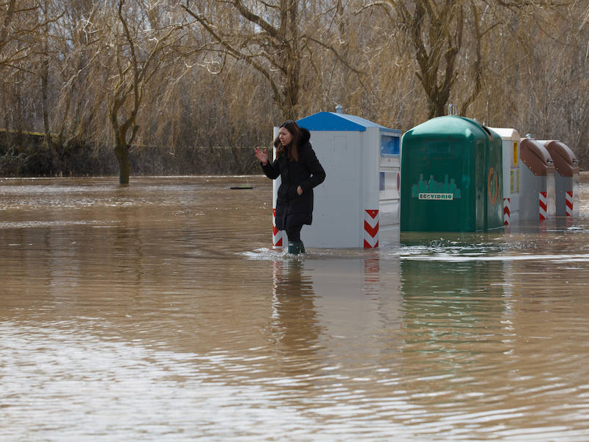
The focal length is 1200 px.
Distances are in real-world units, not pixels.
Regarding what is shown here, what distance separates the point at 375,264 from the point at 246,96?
19223 millimetres

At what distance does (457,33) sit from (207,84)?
32.6 ft

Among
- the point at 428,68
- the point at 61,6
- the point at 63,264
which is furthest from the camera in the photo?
the point at 61,6

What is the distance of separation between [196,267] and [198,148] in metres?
41.5

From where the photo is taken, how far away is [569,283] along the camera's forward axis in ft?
35.1

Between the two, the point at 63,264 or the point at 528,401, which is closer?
the point at 528,401

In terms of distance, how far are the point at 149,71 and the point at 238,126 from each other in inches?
310

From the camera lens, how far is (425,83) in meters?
27.1

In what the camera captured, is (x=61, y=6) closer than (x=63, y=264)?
No

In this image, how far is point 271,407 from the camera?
18.6 ft

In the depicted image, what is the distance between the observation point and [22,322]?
8.54 metres

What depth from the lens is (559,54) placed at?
41164mm

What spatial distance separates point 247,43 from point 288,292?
1935cm

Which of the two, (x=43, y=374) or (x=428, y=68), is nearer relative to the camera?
(x=43, y=374)

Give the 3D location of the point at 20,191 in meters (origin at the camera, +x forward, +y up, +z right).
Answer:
(36.87, 0.92, -8.41)

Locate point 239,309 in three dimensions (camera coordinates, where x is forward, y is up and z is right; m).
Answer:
(9.12, -0.67, -0.42)

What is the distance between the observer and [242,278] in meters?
11.3

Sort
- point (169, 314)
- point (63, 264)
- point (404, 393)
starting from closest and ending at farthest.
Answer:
point (404, 393) → point (169, 314) → point (63, 264)

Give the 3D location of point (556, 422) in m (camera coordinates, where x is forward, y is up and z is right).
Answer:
(5.31, -0.89, 1.16)

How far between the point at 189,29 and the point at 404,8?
25.0ft

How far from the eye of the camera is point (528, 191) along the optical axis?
866 inches

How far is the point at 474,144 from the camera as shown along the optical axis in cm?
1731

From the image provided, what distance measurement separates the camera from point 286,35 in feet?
92.5
